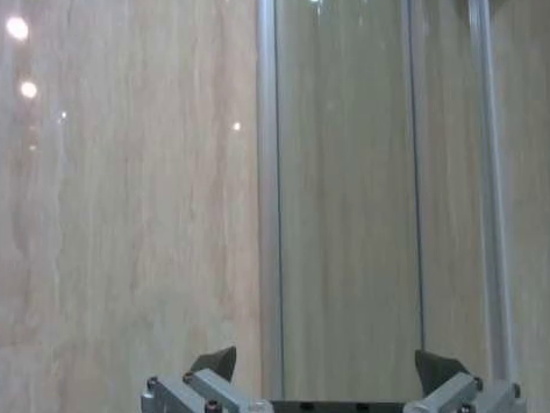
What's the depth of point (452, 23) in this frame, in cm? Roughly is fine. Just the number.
48

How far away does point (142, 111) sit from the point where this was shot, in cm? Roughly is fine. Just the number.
71

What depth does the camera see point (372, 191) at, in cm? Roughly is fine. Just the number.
57

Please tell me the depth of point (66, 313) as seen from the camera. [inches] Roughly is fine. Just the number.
25

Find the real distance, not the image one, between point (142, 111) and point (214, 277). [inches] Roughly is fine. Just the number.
10

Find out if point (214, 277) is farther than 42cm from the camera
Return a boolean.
true

